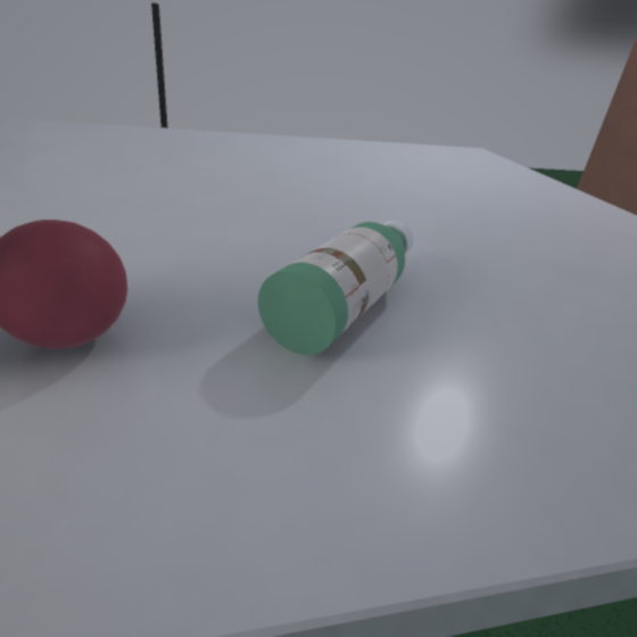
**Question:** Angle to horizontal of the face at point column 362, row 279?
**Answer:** 56 degrees

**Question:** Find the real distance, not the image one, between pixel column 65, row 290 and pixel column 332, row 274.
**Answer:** 13.1cm

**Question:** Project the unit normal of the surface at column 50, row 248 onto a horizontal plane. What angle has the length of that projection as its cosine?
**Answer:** 56 degrees

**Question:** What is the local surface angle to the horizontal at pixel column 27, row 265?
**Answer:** 49 degrees

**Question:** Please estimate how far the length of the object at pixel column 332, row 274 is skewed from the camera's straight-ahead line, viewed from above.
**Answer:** 26 degrees

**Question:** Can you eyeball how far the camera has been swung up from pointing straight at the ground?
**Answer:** 59 degrees

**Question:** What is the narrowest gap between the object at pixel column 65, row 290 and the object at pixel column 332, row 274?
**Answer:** 7.1cm

